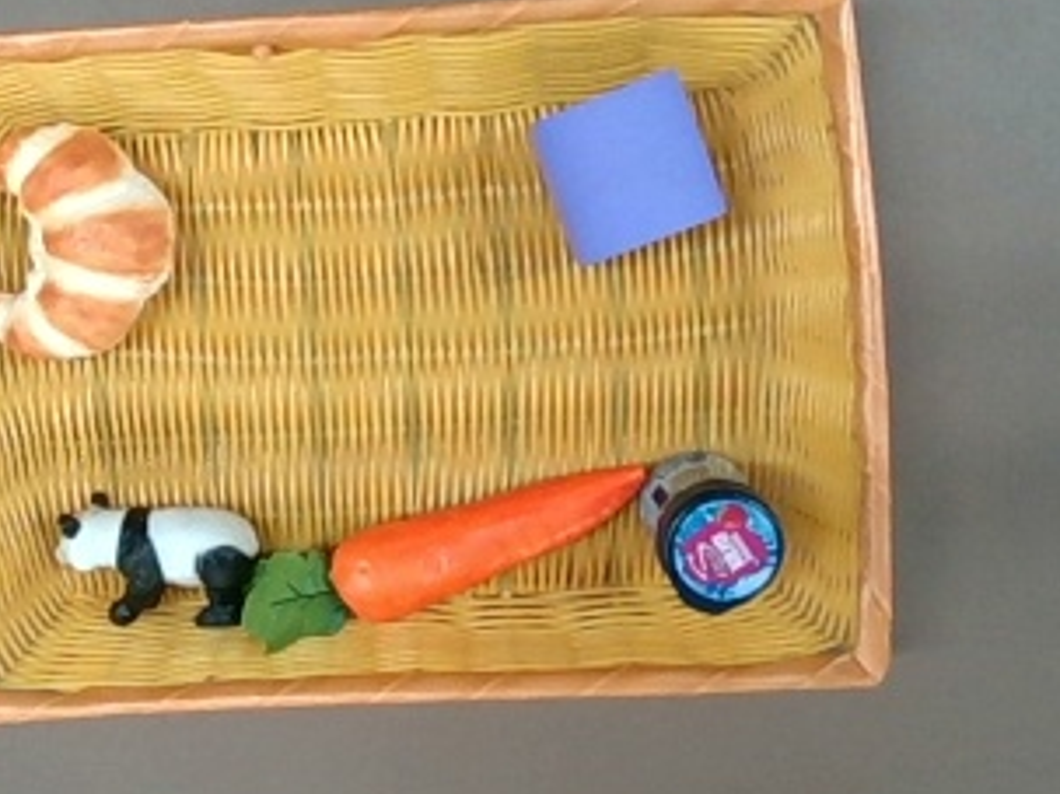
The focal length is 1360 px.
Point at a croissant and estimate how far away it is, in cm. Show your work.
Location: (99, 218)
Edge pixels: (73, 127), (84, 354)
Apparent span = sqrt((84 - 73)^2 + (354 - 127)^2) = 227 px
Real span ≈ 9.6 cm
Depth = focal length * real span / apparent span = 1360 * 9.6 / 227 = 57.5 cm
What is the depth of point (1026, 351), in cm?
59.8
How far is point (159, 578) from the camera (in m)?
0.600
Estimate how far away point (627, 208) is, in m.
0.528
